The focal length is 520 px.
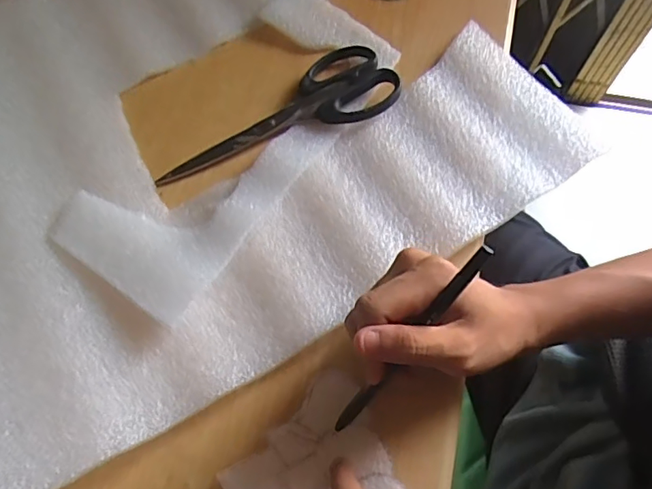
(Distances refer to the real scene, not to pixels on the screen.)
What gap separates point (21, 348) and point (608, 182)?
63.77 inches

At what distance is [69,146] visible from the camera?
1.295 feet

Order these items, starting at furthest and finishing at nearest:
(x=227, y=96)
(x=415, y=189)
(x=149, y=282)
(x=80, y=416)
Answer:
(x=227, y=96), (x=415, y=189), (x=149, y=282), (x=80, y=416)

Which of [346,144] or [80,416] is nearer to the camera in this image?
[80,416]

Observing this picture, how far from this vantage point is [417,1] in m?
0.485

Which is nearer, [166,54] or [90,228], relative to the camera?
[90,228]

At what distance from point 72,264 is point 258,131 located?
0.165m

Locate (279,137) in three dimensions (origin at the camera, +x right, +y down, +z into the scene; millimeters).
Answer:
(-35, -81, 398)

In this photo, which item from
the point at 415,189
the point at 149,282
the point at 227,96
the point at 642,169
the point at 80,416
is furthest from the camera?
the point at 642,169

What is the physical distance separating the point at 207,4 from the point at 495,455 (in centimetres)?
46.0

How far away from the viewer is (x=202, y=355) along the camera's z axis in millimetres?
332

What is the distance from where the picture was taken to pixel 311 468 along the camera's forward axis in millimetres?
309

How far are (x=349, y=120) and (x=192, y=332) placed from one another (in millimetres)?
198

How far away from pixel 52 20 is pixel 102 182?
6.34 inches

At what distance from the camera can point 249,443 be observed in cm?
31.9

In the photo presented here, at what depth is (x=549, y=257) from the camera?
1.817 ft

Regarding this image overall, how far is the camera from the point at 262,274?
0.355m

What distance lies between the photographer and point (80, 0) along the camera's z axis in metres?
0.450

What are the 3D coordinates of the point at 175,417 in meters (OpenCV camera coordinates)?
(-0.089, 0.102, 0.309)

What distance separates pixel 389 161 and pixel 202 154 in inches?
5.63

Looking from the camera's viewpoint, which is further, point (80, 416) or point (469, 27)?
point (469, 27)

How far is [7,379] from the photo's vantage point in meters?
0.300

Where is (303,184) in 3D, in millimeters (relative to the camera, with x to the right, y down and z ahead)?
(-17, -44, 388)
